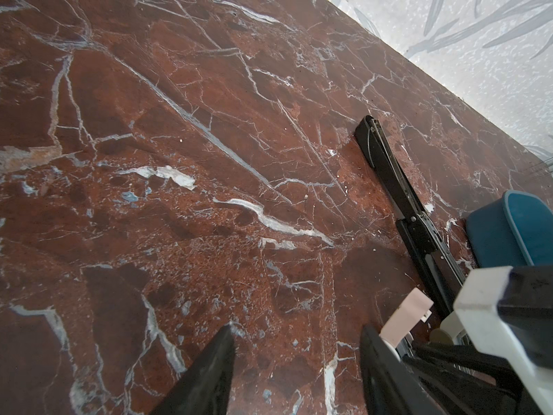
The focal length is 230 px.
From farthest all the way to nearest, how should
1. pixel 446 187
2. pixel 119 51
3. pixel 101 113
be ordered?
pixel 446 187
pixel 119 51
pixel 101 113

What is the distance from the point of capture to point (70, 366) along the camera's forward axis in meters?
0.14

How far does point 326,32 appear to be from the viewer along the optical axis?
0.41 metres

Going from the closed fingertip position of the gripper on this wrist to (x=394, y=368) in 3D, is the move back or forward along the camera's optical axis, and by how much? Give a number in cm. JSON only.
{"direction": "back", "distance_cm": 2.7}

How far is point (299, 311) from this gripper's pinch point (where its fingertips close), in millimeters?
115

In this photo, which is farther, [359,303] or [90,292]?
[359,303]

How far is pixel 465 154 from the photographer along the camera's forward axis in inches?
17.31

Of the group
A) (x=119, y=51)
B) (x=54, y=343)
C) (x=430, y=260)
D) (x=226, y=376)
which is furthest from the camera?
(x=430, y=260)

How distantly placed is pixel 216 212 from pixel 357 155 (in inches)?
8.08

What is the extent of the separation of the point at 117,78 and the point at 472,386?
0.36m

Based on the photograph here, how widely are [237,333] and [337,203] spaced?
6.37 inches

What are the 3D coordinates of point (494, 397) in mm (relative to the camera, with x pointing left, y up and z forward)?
(-129, -105, 127)

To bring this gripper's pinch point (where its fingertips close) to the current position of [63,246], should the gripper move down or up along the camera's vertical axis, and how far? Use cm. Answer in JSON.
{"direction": "up", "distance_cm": 2.7}

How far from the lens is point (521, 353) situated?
0.306 ft

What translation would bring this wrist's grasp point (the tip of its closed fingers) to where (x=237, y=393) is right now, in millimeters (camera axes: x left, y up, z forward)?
(34, -71, 72)

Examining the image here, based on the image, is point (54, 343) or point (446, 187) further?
point (446, 187)

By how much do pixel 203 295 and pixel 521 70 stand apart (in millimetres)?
801

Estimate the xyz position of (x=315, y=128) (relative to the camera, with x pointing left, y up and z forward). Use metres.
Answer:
(-0.052, 0.097, 0.300)

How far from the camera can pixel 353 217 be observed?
266 mm

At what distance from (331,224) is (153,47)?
255 mm

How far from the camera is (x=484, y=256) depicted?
1.007 ft

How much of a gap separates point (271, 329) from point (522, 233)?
18.46 inches

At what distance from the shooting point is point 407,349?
0.658ft

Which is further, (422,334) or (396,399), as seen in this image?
(422,334)

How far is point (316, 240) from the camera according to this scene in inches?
9.30

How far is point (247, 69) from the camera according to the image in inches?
11.57

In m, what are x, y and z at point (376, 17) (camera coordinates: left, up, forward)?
(-0.223, 0.390, 0.492)
